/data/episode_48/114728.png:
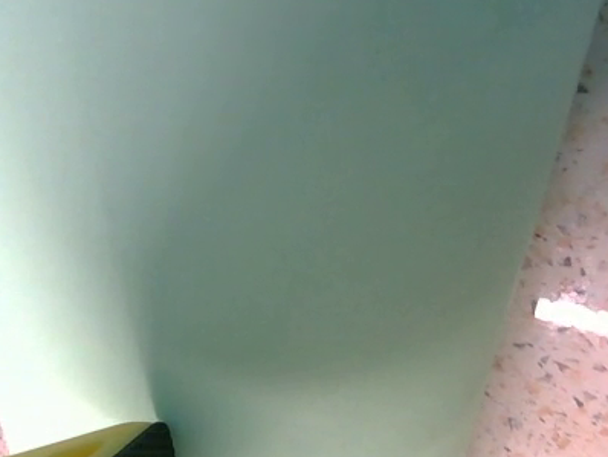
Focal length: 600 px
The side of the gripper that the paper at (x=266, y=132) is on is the left.
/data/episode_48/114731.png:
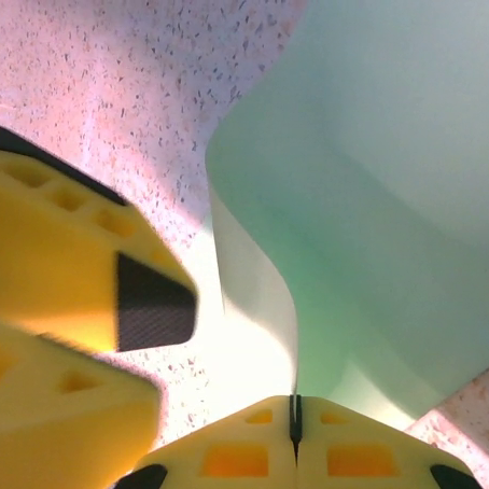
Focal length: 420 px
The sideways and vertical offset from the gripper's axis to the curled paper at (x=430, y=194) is 3 centimeters to the right and 4 centimeters up.
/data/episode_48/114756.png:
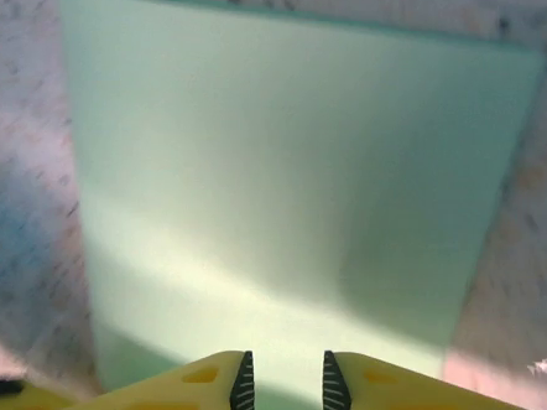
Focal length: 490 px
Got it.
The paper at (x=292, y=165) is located 4 centimeters from the end effector's fingertips.
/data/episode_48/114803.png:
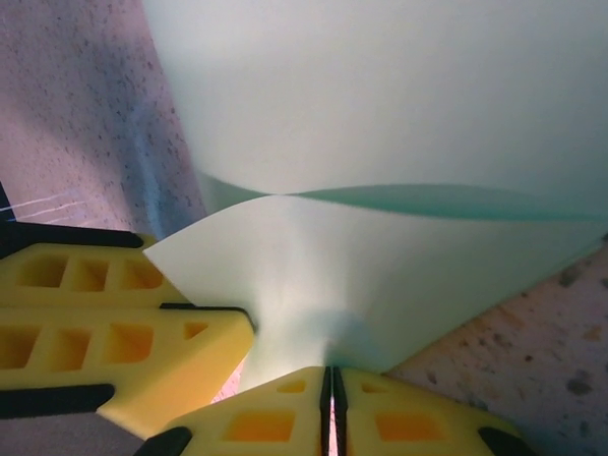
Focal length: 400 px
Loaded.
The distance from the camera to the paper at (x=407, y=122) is 6 centimeters.
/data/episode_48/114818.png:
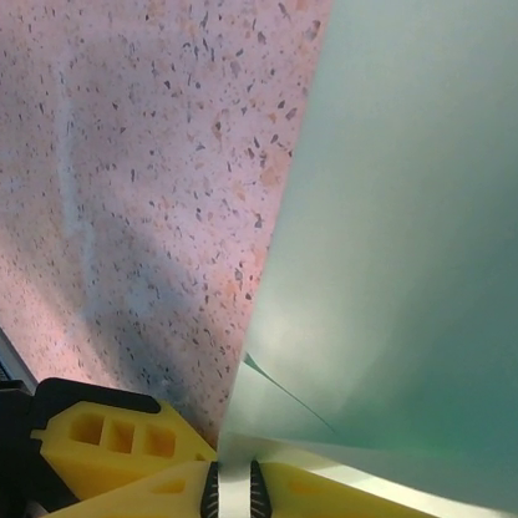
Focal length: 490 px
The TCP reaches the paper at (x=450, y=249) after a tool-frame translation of 4 centimeters to the right, 4 centimeters up and 1 centimeter forward.
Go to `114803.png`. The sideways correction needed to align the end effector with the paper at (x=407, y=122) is 1 centimeter to the right.
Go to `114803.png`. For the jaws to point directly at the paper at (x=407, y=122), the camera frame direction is up.
